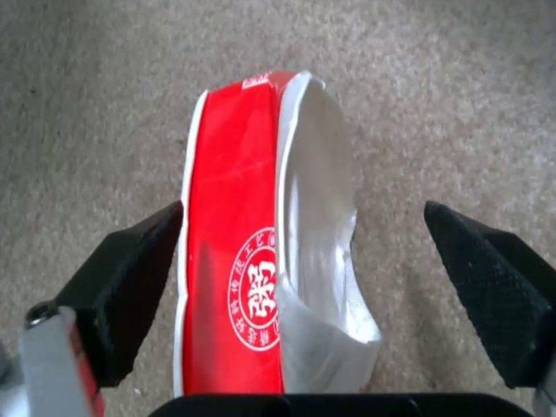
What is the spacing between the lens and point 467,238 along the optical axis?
0.094 meters

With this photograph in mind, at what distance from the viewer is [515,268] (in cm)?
7.7

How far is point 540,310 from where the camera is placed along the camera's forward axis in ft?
0.227

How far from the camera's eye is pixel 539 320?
0.069m

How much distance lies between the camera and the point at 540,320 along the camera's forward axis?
0.227 feet

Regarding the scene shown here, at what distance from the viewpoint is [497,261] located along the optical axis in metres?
0.081
